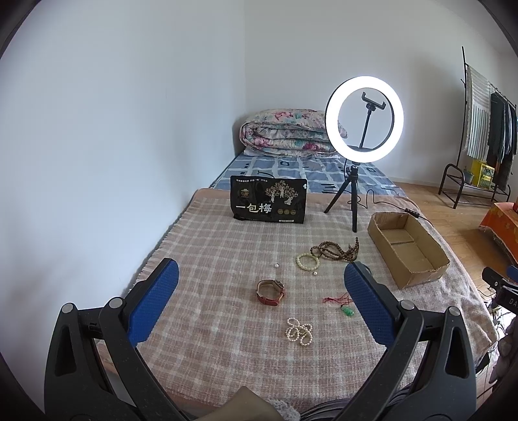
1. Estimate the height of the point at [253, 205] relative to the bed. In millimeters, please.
About 51 mm.
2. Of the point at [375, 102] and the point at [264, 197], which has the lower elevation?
The point at [264, 197].
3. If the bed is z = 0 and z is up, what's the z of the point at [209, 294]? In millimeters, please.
About 0 mm.
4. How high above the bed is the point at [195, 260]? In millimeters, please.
About 0 mm.
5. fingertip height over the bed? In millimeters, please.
About 270 mm.
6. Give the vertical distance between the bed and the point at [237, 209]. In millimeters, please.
About 35 mm.
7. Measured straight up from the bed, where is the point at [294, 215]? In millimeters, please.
About 27 mm.
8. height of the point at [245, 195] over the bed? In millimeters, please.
About 82 mm.
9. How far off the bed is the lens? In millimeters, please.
About 365 mm.
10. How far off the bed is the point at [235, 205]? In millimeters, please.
About 48 mm.
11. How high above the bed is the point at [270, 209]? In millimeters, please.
About 41 mm.
